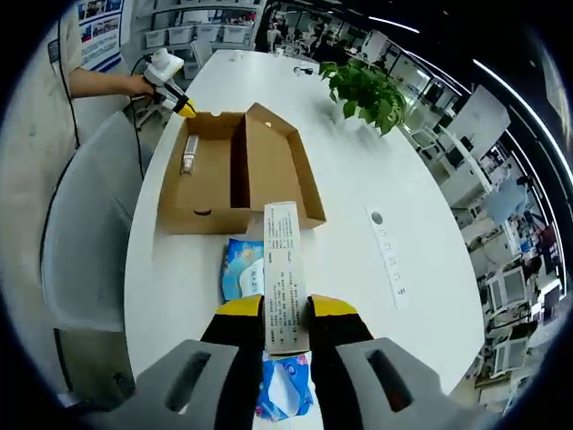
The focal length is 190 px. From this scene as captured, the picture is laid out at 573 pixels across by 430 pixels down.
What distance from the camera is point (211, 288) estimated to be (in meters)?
0.296

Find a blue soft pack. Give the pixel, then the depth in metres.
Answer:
(242, 269), 0.292 metres

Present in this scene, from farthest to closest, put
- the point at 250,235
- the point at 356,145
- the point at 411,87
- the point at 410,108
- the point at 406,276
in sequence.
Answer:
the point at 411,87 > the point at 410,108 > the point at 356,145 > the point at 406,276 > the point at 250,235

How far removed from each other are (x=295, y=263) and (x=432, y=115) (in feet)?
19.488

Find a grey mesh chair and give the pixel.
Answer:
(75,244)

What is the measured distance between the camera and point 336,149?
0.603 metres

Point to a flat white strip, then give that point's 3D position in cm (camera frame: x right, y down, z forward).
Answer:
(387, 252), at (26.0, 9.7, 43.8)

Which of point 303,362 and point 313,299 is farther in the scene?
point 303,362

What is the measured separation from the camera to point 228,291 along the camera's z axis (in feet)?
0.887

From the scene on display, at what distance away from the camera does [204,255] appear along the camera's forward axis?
32.3cm

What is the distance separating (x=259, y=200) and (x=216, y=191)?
0.134 metres

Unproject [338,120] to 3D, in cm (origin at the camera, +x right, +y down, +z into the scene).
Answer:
(21.1, -38.1, 68.7)

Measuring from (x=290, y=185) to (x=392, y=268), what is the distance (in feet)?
1.073

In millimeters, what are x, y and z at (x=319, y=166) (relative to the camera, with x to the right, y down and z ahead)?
(94, -137, 528)

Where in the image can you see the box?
[222, 178]

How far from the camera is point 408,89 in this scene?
4.121 m

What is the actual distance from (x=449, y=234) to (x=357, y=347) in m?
0.830

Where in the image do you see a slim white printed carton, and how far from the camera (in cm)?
(284, 261), 12.7 cm

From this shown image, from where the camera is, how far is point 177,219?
0.279m

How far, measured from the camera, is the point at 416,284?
41.0 cm

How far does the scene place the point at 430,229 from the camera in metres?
0.544

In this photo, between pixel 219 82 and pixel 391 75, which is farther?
pixel 391 75
